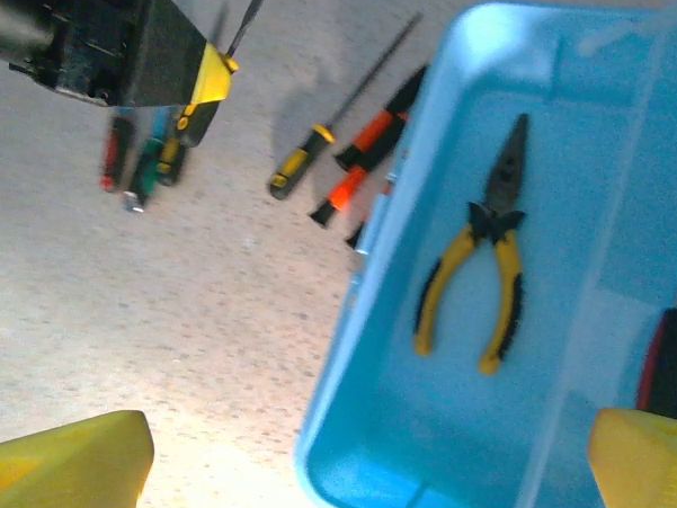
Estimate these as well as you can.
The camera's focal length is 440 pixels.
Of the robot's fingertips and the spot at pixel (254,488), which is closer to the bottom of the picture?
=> The spot at pixel (254,488).
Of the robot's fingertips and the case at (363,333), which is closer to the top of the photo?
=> The case at (363,333).
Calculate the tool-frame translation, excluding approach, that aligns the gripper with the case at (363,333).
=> Left 0.001 m and down 0.059 m.
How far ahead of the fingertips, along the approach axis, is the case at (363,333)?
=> 0.122 m.
